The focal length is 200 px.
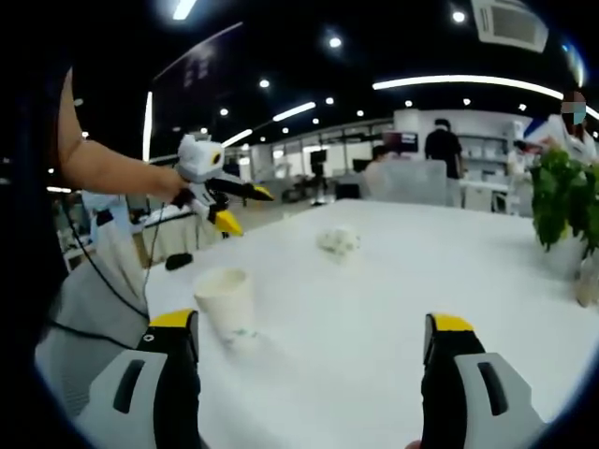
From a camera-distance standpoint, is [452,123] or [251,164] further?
[251,164]

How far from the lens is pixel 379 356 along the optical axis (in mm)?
193

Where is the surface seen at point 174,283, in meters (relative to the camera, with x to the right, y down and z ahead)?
(-0.338, 0.141, 0.400)

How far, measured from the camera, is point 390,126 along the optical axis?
4.779 meters

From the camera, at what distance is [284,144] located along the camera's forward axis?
18.159 feet

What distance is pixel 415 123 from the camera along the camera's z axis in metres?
4.069

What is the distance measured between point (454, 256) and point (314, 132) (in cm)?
591.5

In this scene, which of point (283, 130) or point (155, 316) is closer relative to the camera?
point (155, 316)

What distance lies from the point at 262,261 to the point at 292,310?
223 mm

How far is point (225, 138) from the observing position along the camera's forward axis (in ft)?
17.372

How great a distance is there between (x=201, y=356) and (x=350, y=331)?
214mm

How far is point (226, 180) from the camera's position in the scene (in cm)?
34.9

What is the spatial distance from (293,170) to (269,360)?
589.5 centimetres

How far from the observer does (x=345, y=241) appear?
424 mm

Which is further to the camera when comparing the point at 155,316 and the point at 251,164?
the point at 251,164

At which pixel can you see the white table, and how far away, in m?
[374,309], 0.283 m

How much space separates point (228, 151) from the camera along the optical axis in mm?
5377

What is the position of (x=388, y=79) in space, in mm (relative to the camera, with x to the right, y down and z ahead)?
(1578, -2947, 2870)
